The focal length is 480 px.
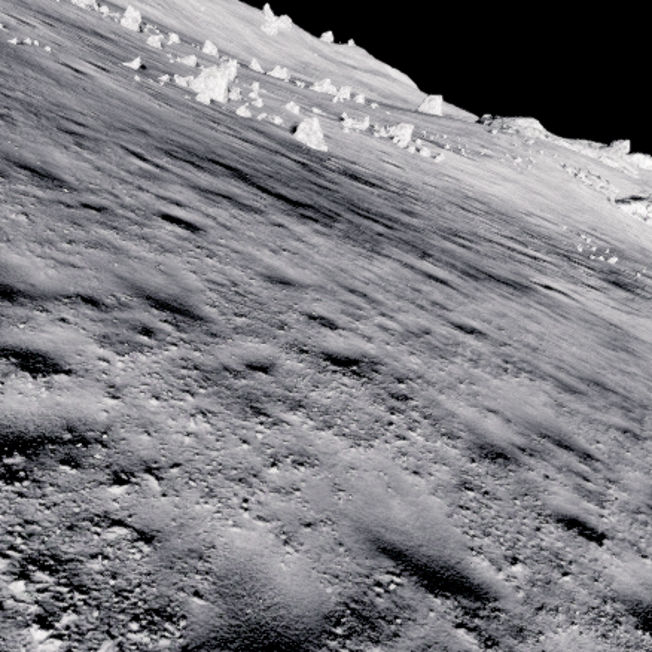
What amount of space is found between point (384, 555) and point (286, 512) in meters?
0.86

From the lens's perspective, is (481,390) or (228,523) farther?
(481,390)

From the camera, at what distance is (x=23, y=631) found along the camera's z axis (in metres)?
2.21

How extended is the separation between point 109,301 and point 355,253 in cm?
684

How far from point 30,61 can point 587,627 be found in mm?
18705

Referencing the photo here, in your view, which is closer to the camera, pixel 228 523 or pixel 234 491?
pixel 228 523

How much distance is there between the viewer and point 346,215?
1445 cm

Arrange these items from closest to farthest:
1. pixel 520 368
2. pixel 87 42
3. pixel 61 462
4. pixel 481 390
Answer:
1. pixel 61 462
2. pixel 481 390
3. pixel 520 368
4. pixel 87 42

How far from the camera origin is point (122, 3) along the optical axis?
225 feet

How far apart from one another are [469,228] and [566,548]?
1882 centimetres

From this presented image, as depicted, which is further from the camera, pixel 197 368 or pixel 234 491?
pixel 197 368

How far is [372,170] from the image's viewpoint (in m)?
25.4

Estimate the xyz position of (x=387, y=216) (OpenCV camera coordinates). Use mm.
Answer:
(2055, -3684, 17026)

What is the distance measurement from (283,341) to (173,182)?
19.0 ft

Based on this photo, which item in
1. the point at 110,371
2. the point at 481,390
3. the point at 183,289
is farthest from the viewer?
the point at 481,390

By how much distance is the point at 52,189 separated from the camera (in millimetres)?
7253

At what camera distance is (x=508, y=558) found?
4.31m

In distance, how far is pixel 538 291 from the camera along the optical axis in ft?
54.5

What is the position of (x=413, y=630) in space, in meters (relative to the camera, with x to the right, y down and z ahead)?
(0.61, 2.15, 3.22)

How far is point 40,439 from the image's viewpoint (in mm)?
3269

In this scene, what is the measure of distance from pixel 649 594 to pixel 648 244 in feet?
168

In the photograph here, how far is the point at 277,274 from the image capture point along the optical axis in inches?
317

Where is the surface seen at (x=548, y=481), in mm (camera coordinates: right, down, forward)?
(2688, 1912, 5852)
